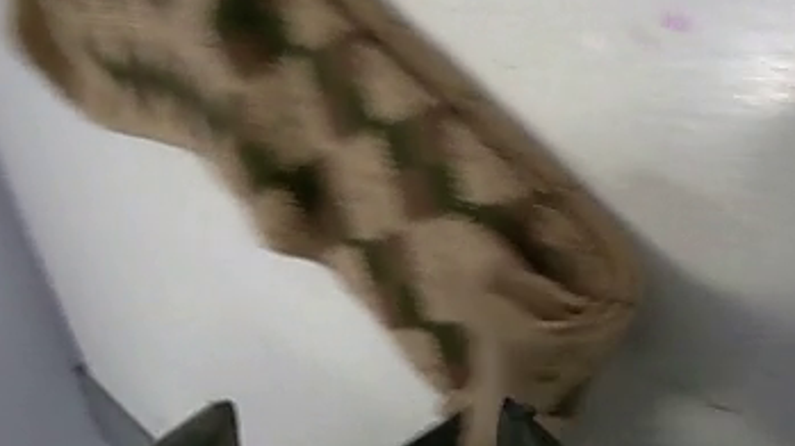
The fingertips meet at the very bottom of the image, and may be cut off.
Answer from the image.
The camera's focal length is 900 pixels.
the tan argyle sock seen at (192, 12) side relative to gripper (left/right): Left
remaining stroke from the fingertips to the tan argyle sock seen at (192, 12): 0.11 m
